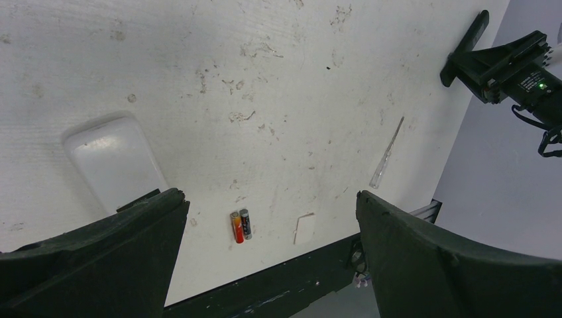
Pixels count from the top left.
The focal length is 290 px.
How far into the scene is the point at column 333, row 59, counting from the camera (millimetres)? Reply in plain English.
The point at column 333, row 59 sits 351 mm from the camera.
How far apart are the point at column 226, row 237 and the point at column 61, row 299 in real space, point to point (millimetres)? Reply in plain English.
The distance separating the point at column 226, row 237 and the point at column 61, row 299 is roughly 291 mm.
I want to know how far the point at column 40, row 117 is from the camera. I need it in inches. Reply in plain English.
The point at column 40, row 117 lies at roughly 7.8 in from the camera.
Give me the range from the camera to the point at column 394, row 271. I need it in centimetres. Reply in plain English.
The z-distance from the camera to the point at column 394, row 271 is 9.8 cm.
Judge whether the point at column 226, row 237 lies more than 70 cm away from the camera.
no
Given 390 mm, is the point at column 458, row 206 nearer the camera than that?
no
